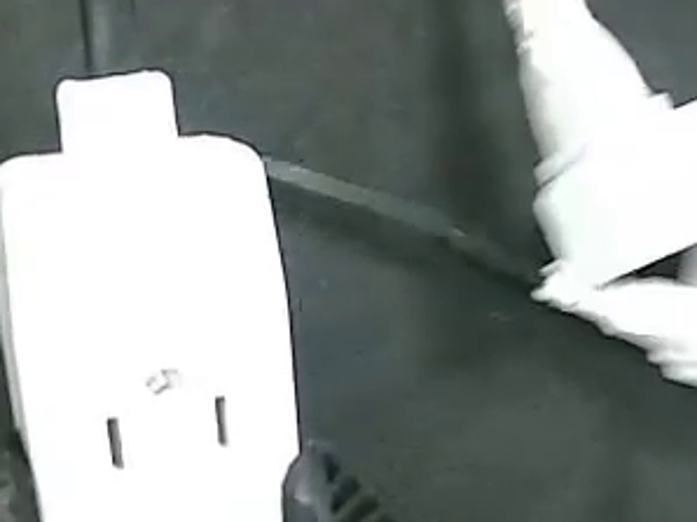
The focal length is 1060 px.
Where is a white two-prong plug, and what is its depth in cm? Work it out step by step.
Position in the image: (134, 237)
Edge pixels: (4, 360), (289, 319)
Apparent size = sqrt((289 - 4)^2 + (360 - 319)^2) = 288 px
Actual size: about 3.4 cm
Depth = focal length * actual size / apparent size = 1060 * 3.4 / 288 = 12.5 cm
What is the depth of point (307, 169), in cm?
21.5
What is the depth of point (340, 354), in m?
0.22
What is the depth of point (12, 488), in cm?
12.3
